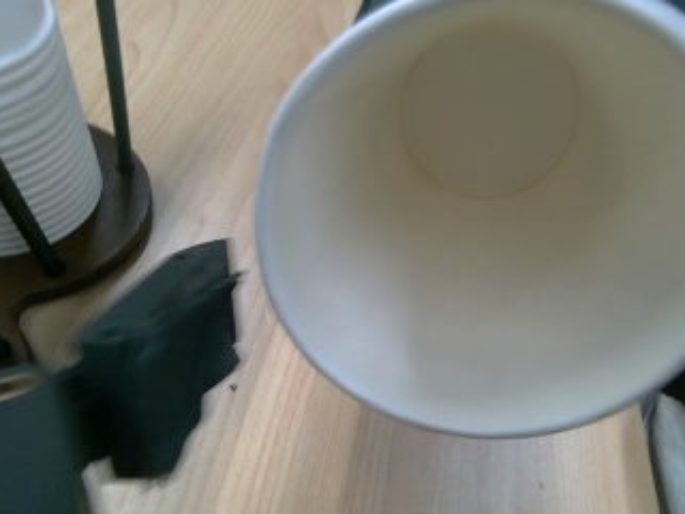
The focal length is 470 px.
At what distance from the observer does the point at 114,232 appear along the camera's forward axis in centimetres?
22.4

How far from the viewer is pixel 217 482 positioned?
183 mm

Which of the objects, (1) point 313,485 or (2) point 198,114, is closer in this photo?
(1) point 313,485

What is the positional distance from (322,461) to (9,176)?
0.508 ft

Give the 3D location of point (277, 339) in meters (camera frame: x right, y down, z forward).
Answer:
(-0.030, 0.039, 0.221)

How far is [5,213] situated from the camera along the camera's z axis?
188 millimetres

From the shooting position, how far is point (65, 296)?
212 millimetres

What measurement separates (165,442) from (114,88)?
18.1cm

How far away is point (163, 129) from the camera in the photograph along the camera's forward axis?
283 mm

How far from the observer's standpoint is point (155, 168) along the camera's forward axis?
0.27 metres

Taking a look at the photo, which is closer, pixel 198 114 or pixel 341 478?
pixel 341 478

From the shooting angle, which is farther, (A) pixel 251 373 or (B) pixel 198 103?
(B) pixel 198 103

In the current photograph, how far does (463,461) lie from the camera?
0.675 feet

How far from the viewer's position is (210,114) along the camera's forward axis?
29.8cm

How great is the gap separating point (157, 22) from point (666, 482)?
423 mm

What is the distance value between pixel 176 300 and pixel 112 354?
0.01 metres

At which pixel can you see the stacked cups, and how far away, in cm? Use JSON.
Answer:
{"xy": [3, 129], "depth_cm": 16.5}

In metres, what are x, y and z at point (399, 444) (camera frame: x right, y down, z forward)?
(0.025, 0.083, 0.204)
